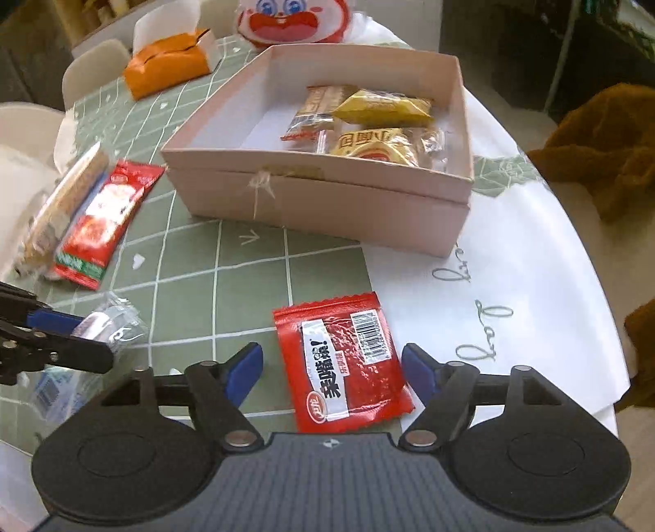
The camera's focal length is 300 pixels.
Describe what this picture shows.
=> A black robot gripper is over a table with a checked cloth, where packaged snacks lie around an open box with more packets inside and a tissue pack sits behind.
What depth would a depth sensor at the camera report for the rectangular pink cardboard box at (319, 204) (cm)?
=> 18.0 cm
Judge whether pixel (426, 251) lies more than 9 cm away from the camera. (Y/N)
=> Y
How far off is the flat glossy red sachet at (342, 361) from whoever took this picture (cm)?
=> 13.9 cm
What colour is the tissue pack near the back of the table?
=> The tissue pack is orange.
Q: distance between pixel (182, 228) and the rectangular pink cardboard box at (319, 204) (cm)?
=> 12.2 cm
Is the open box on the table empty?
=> No, it has snack packets in it.
